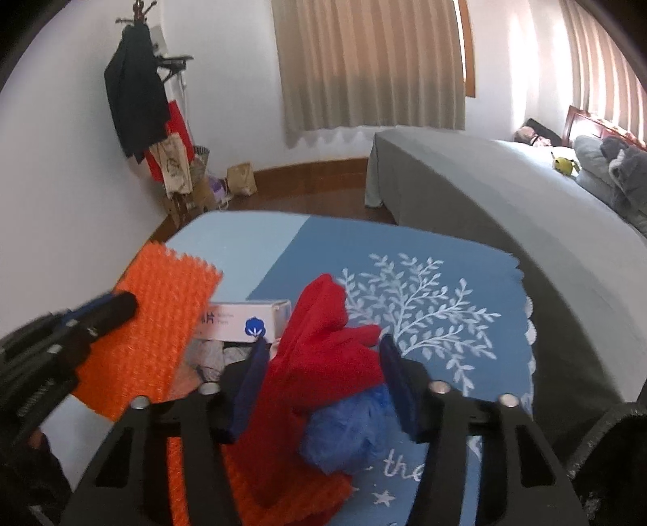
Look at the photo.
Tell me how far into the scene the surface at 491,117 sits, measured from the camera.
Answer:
163.7 cm
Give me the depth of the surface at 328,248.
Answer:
33.1 cm
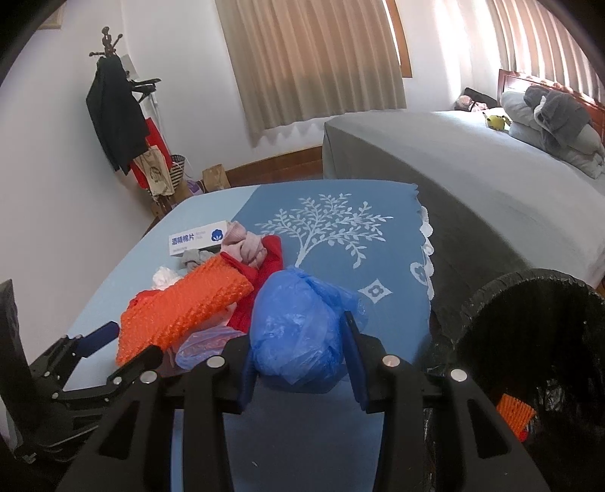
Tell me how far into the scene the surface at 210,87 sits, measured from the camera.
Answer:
149.2 cm
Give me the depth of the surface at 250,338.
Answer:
9.3 cm
